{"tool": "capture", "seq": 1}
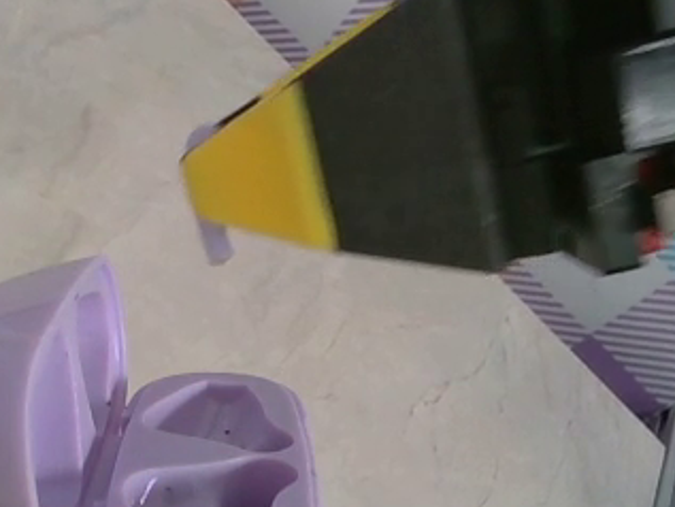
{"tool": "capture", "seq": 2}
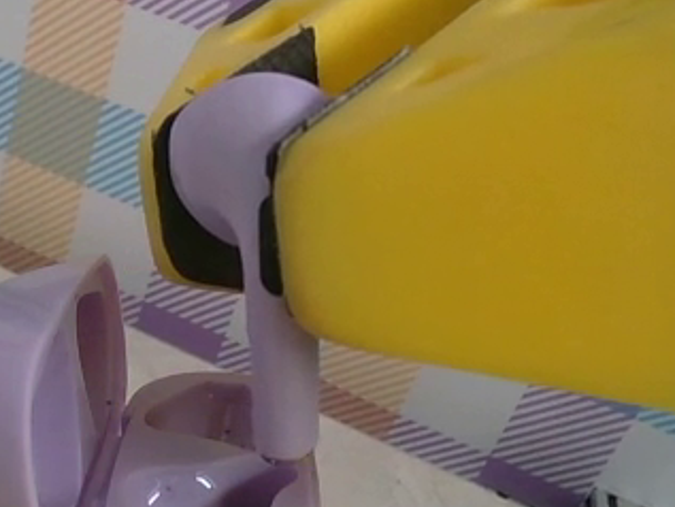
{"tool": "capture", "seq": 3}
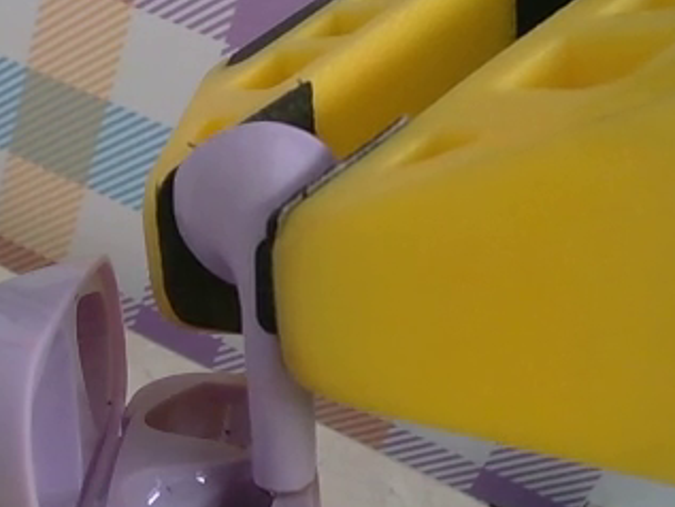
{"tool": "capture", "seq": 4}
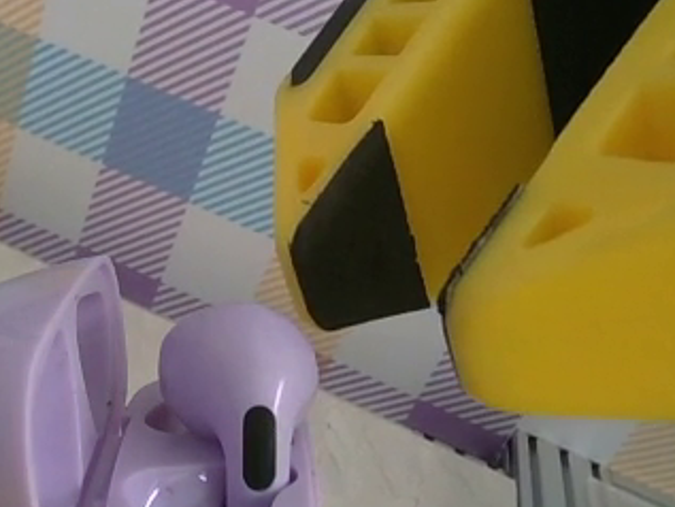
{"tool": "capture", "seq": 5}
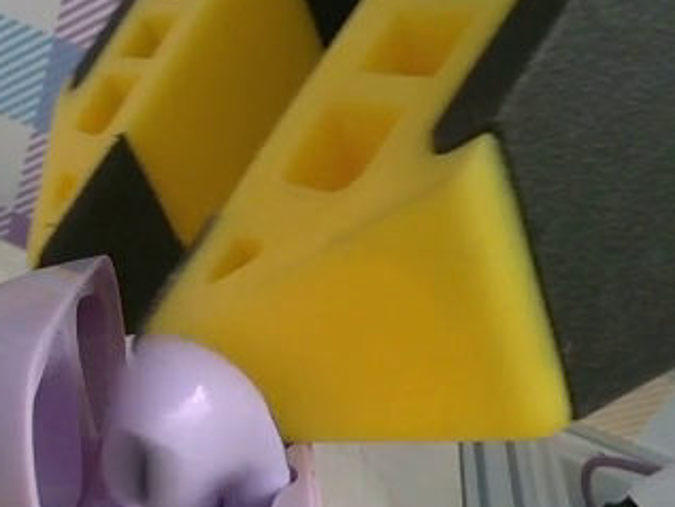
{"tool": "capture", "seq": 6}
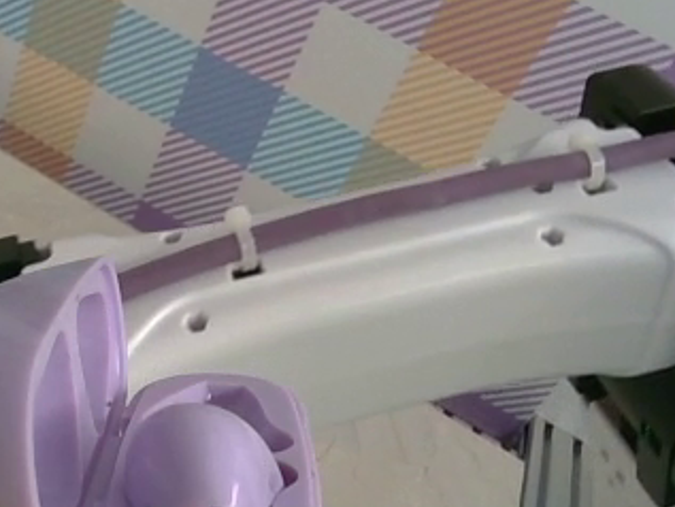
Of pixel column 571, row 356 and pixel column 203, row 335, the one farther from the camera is pixel column 571, row 356.
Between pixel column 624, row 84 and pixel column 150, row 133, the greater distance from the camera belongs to pixel column 150, row 133.
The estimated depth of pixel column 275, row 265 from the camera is 8.4 inches.
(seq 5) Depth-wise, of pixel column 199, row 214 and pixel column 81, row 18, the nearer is pixel column 199, row 214.
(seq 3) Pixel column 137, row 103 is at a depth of 29.1 inches.
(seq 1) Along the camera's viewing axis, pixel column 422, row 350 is 22.8 inches out.
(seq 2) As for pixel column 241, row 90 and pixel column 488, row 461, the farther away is pixel column 488, row 461.
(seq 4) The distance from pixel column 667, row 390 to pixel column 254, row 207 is 26.2 inches.
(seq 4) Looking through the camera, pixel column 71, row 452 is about 2.9 inches away.
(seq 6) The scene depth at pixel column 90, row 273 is 3.4 inches.
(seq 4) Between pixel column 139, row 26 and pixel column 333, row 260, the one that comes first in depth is pixel column 333, row 260.
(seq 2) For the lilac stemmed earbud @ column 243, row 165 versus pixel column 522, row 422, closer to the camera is the lilac stemmed earbud @ column 243, row 165.
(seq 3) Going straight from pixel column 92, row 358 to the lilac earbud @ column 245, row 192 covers 1.1 inches.
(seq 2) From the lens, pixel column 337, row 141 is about 2.3 inches away.
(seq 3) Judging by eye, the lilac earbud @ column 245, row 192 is 2.7 inches from the camera.
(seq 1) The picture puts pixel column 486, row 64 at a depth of 6.6 inches.
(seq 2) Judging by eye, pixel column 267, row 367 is 2.7 inches from the camera.
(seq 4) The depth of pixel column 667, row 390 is 3.5 inches.
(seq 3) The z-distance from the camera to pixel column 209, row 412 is 3.5 inches.
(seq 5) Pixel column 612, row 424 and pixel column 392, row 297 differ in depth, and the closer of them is pixel column 392, row 297.
